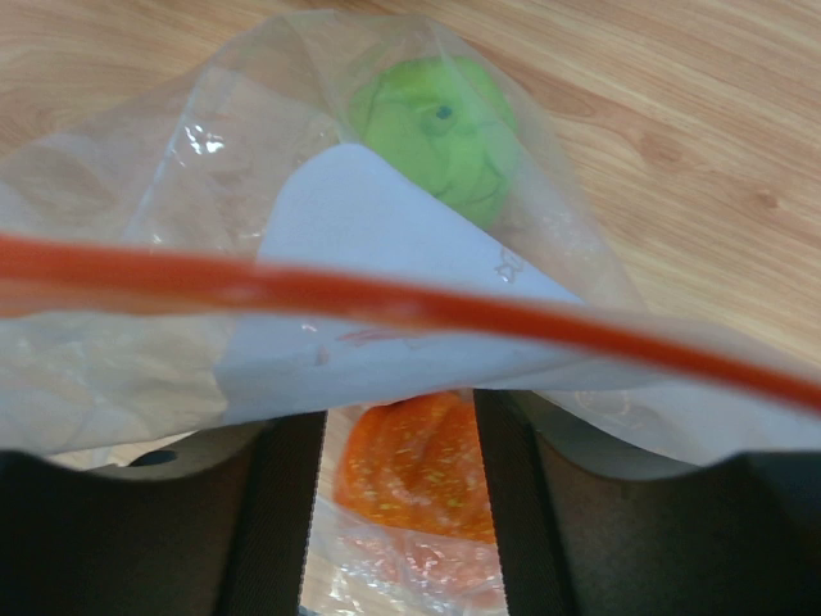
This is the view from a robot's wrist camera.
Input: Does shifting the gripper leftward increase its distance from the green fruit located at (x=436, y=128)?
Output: yes
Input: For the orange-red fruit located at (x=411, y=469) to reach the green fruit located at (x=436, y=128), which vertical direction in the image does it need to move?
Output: up
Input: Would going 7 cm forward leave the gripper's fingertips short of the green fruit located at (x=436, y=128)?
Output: yes
